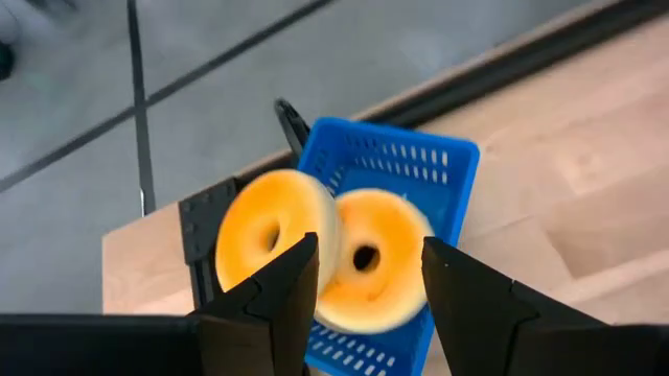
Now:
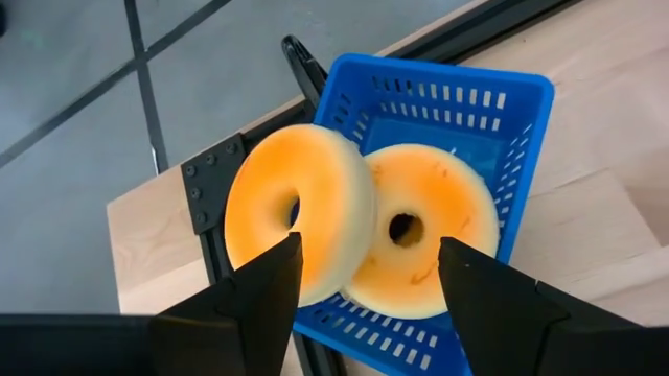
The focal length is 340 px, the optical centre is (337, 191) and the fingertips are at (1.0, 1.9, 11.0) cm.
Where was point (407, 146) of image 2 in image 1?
[367, 190]
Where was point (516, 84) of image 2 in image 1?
[454, 147]
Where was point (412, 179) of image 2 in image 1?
[371, 217]
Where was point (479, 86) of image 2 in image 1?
[427, 147]
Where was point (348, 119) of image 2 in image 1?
[326, 169]
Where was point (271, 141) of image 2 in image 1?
[260, 182]
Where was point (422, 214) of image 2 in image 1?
[379, 245]
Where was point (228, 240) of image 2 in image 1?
[219, 265]
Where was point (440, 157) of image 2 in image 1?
[393, 199]
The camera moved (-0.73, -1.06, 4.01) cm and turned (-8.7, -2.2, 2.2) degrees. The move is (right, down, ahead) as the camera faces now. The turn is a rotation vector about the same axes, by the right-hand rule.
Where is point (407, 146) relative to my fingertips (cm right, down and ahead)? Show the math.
In image 1: (367, 190)
Lens distortion: small
Corrected for the turn = (367, 190) rotated by (8.7, 2.2, -2.2) degrees = (380, 136)
Disparity in x = 380 − 407 = -27 px
Pixels from centre = 380 − 337 = 43 px
Depth = (focal length × move right − pixels from centre × move ahead) ÷ disparity = (340 × (-0.73) − 43 × 4.01) ÷ (-27) = (-248.2 − 172.43) ÷ (-27) = -420.63 ÷ (-27) = 15.6 cm
Right of the camera = (x − centre x) × depth ÷ focal length = (407 − 337) × 15.6 ÷ 340 = 3.2 cm
Down from the camera = (y − centre y) × depth ÷ focal length = (146 − 191) × 15.6 ÷ 340 = -2.1 cm
Offset = (right, down, depth) − fingertips = (3.2, -2.1, 15.6) − (1.0, 1.9, 11.0) = (2.2, -4.0, 4.6) cm
Between the fingers? no
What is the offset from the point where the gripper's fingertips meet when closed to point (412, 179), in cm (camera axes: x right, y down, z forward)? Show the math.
In image 1: (371, 217)
Lens distortion: small
Corrected for the turn = (371, 217) rotated by (8.7, 2.2, -2.2) degrees = (384, 164)
Disparity in x = 384 − 412 = -28 px
Pixels from centre = 384 − 337 = 47 px
Depth = (focal length × move right − pixels from centre × move ahead) ÷ disparity = (340 × (-0.73) − 47 × 4.01) ÷ (-28) = (-248.2 − 188.47) ÷ (-28) = -436.67 ÷ (-28) = 15.6 cm
Right of the camera = (x − centre x) × depth ÷ focal length = (412 − 337) × 15.6 ÷ 340 = 3.4 cm
Down from the camera = (y − centre y) × depth ÷ focal length = (179 − 191) × 15.6 ÷ 340 = -0.6 cm
Offset = (right, down, depth) − fingertips = (3.4, -0.6, 15.6) − (1.0, 1.9, 11.0) = (2.4, -2.5, 4.6) cm
Between the fingers? no
